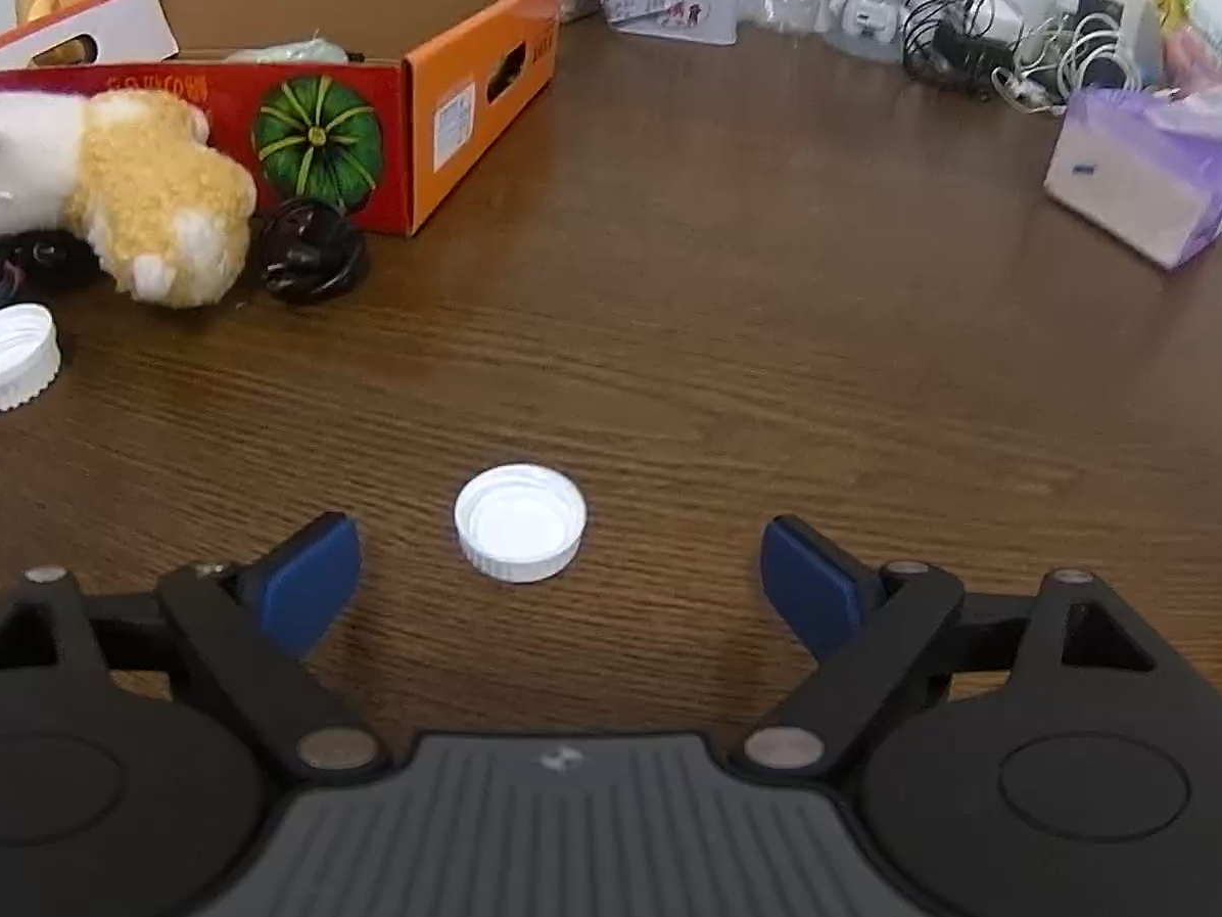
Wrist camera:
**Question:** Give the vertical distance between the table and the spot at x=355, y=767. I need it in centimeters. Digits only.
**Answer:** 8.5

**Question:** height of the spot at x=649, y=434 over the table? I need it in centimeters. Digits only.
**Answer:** 0.0

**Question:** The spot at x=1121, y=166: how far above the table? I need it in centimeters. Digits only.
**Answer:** 4.1

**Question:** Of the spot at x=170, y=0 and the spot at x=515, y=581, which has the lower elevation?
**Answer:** spot at x=515, y=581

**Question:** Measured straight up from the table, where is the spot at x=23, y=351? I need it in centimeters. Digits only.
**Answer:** 1.6

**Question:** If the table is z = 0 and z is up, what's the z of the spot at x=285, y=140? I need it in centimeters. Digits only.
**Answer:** 3.9

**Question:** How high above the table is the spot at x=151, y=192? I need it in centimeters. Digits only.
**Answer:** 5.1

